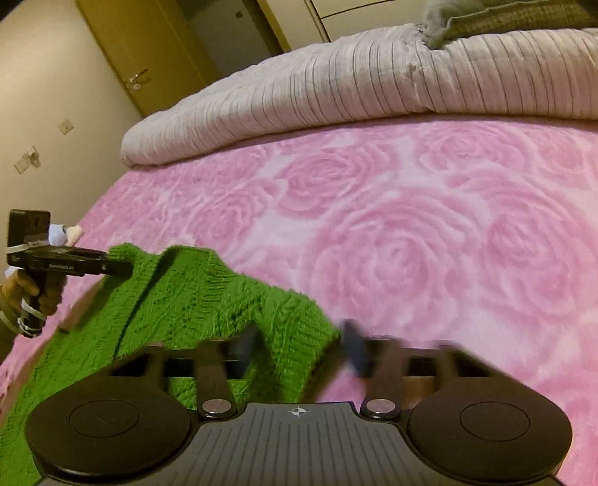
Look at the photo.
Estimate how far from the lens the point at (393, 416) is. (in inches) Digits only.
2
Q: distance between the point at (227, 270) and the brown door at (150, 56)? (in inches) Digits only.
82
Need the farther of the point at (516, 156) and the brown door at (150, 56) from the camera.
brown door at (150, 56)
